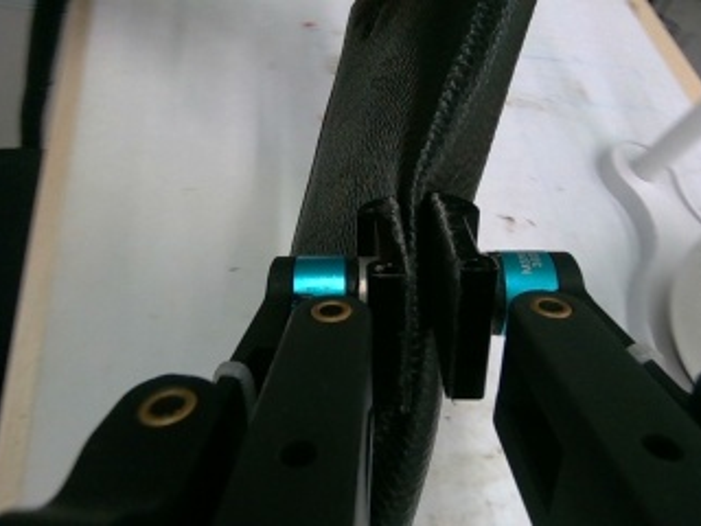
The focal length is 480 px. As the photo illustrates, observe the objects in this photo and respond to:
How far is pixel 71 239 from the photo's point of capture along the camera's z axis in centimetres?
24.0

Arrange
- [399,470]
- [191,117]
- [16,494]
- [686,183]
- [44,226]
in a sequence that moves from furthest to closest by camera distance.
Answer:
[686,183]
[191,117]
[44,226]
[16,494]
[399,470]

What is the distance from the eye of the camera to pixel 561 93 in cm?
39.3

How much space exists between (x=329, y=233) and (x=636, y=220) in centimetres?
28.9

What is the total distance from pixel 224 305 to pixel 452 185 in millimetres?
148

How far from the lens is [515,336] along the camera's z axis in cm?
7.4

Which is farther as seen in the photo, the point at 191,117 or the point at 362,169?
the point at 191,117

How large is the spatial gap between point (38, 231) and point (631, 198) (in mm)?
370

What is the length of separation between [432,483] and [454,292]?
0.536 ft

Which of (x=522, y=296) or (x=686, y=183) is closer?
(x=522, y=296)

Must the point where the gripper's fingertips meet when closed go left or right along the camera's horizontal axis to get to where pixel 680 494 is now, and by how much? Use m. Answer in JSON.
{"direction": "right", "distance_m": 0.016}

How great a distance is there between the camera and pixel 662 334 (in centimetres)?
27.3

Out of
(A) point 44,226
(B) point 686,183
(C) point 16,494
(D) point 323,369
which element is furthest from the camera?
(B) point 686,183

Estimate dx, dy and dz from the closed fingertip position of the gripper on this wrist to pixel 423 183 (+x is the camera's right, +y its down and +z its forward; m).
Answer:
(0.005, -0.027, 0.012)

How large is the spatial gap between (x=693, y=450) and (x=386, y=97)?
11.4 centimetres

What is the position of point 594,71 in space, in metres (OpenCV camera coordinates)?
(0.224, -0.176, 0.422)

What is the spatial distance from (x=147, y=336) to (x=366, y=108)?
15.2 centimetres

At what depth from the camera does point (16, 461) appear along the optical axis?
0.19 metres

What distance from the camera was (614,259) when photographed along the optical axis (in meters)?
0.31

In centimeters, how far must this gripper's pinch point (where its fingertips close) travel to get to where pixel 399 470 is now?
4.4

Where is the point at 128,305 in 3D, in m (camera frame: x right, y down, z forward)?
(-0.104, 0.020, 0.229)

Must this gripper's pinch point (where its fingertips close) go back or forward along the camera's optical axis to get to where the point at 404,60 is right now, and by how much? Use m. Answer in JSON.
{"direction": "forward", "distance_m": 0.023}

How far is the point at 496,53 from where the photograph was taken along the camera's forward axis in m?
0.12

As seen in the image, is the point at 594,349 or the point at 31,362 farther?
the point at 31,362

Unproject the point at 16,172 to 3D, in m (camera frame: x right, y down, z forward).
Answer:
(-0.225, -0.062, 0.331)

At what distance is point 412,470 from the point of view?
0.390ft

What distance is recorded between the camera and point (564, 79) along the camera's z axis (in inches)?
15.85
